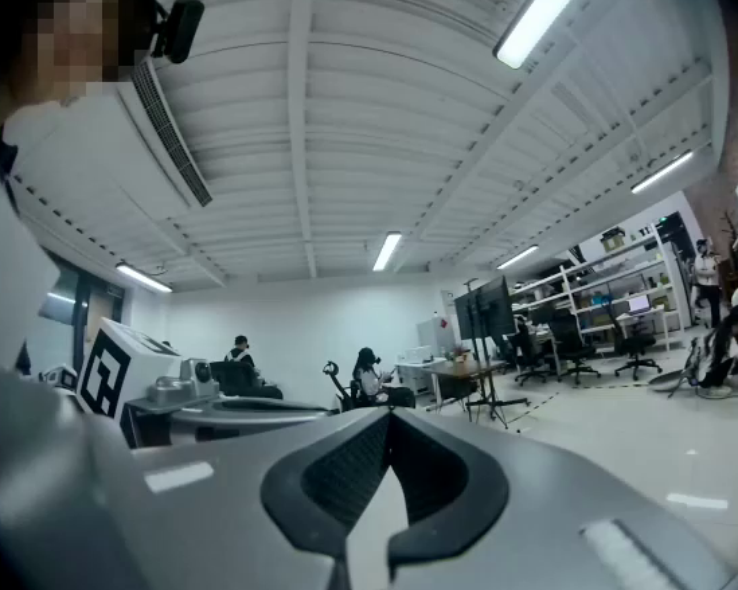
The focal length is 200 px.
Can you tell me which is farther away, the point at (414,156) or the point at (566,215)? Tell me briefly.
The farther one is the point at (566,215).
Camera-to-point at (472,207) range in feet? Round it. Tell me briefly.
Its depth is about 9 ft.
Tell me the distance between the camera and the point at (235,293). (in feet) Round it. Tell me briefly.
12 ft or so.
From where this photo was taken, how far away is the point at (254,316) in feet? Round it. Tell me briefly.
It's 12 ft away.
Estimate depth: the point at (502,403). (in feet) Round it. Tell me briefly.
Maybe 7 ft.
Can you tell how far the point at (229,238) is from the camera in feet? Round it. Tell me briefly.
I'd say 9 ft.
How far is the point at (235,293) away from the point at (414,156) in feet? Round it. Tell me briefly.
They're about 12 ft apart.
